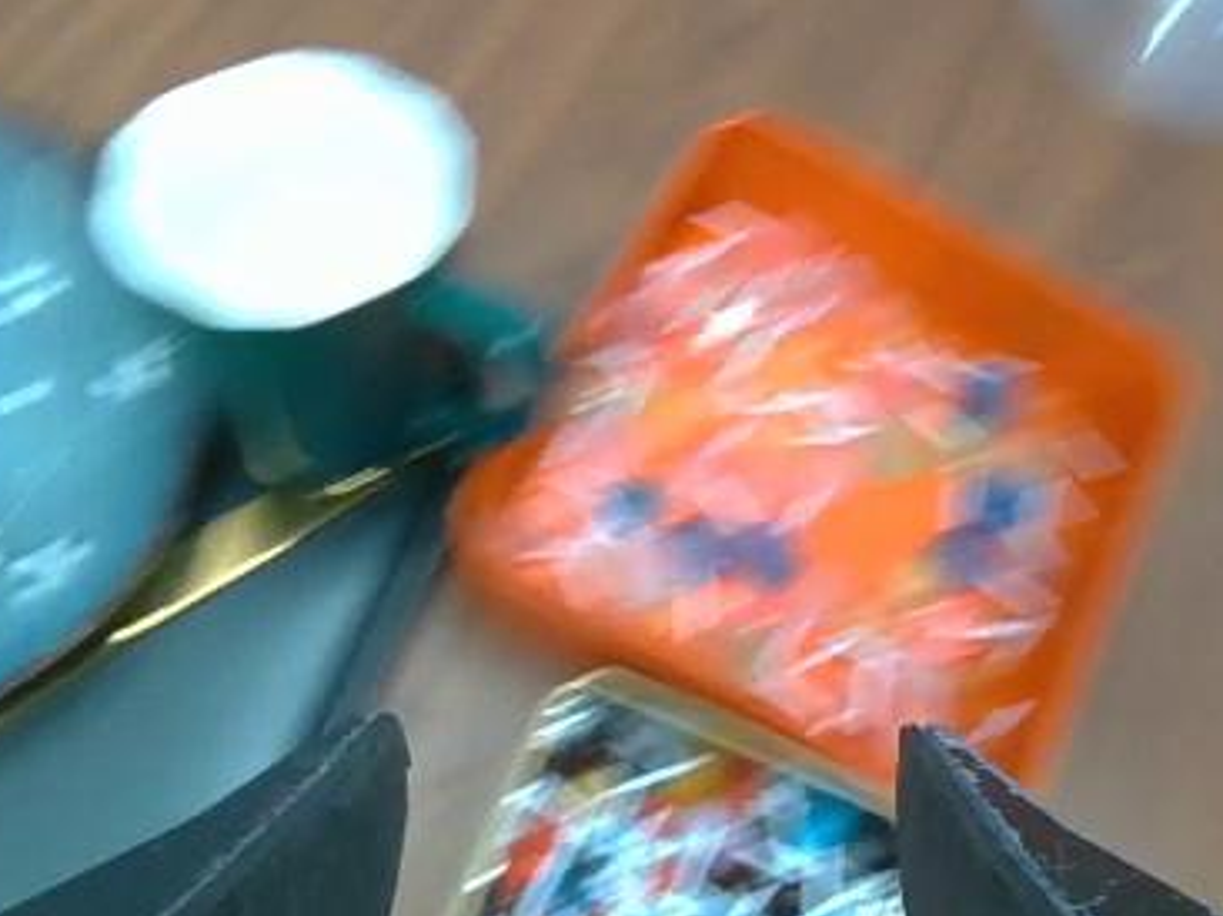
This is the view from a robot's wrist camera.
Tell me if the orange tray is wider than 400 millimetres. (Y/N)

N

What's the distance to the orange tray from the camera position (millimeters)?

449 millimetres

